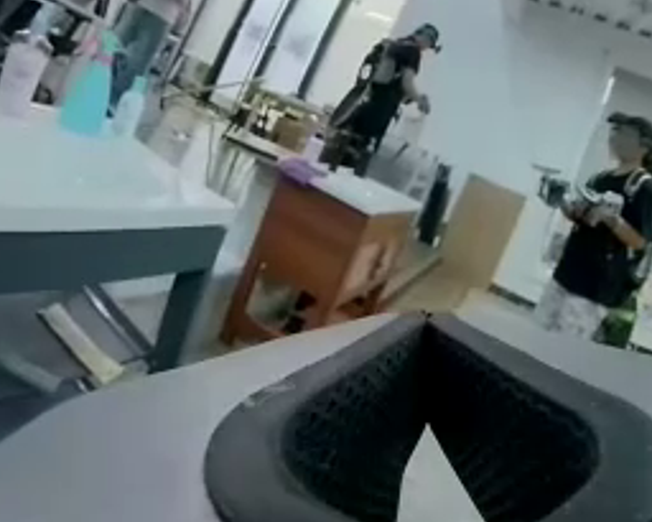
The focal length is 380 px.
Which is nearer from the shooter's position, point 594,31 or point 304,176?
point 304,176

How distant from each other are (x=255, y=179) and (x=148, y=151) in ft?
8.163

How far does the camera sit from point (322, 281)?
1353mm

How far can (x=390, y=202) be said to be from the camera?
57.71 inches

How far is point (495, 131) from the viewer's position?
128.30 inches

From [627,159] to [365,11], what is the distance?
367.4 cm

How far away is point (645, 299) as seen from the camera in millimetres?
2857

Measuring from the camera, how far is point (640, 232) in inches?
54.00

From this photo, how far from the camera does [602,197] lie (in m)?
1.364

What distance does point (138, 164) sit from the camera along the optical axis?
2.143 ft

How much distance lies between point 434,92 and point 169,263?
11.582 feet

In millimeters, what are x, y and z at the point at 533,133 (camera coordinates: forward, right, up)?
(3100, 1922, 1102)

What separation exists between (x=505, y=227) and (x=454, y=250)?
1.754ft

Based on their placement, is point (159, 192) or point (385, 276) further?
point (385, 276)

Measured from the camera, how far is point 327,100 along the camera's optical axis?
423.9cm

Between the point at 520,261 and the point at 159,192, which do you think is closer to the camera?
the point at 159,192

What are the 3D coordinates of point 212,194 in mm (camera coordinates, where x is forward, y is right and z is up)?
(666, -195, 105)

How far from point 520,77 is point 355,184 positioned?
2.698 m

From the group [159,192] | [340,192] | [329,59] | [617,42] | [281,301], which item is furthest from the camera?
[329,59]

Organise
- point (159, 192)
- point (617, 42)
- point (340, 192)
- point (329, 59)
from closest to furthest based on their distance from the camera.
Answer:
point (159, 192) → point (340, 192) → point (617, 42) → point (329, 59)

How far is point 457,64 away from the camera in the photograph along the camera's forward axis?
3.291 metres

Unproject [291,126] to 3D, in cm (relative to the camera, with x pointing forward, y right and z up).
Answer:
(351.9, -35.6, 123.9)

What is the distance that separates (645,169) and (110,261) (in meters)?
1.913
